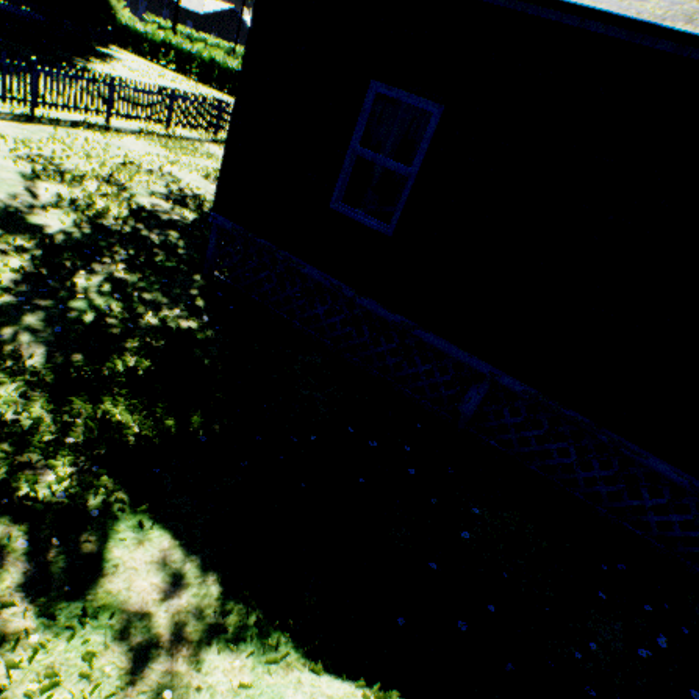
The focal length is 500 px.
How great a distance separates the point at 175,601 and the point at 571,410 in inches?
200

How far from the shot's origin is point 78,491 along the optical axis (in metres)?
3.94

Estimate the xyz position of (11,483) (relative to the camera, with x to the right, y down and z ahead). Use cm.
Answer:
(-275, 110, 371)

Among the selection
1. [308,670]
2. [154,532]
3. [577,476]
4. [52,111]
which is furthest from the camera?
[52,111]

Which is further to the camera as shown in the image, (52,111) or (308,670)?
(52,111)

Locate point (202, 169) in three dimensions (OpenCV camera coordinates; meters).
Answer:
(-4.37, -5.19, 14.84)

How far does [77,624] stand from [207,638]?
0.89 meters

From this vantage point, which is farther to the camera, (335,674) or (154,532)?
(154,532)

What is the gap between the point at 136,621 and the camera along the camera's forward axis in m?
3.21

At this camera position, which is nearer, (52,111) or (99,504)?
(99,504)

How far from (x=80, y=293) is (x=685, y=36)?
22.4 feet

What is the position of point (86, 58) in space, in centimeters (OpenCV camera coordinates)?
(-1486, -1618, 2833)

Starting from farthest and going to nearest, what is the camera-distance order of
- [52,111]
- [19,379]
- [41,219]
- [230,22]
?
1. [230,22]
2. [52,111]
3. [41,219]
4. [19,379]

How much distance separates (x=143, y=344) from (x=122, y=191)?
6.45 m

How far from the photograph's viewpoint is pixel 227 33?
79.6 meters

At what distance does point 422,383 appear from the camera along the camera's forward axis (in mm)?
7354

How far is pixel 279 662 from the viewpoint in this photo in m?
3.34

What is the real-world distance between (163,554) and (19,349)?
3112 millimetres

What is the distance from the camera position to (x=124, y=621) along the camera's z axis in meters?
3.18

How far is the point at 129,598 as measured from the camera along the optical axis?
3.33m

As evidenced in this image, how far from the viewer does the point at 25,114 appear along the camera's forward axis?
531 inches

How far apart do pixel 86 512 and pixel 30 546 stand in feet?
1.58

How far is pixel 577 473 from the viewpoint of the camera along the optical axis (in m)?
6.63
